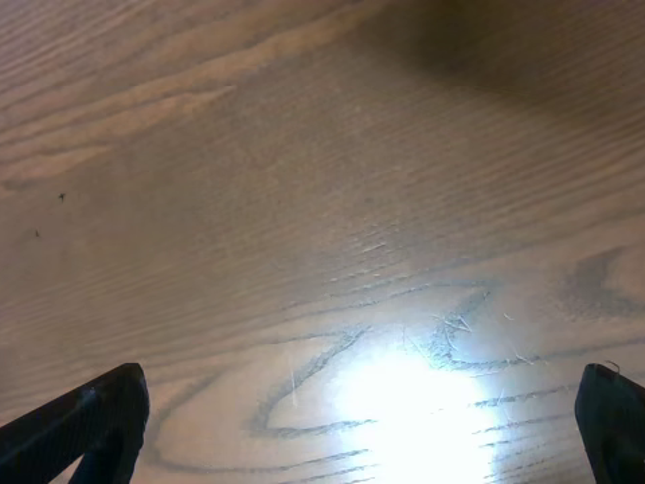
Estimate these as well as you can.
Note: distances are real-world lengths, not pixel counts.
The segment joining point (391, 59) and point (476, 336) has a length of 18.2 cm.
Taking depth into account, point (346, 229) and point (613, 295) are 16.7 cm apart.
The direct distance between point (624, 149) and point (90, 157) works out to 36.1 cm.
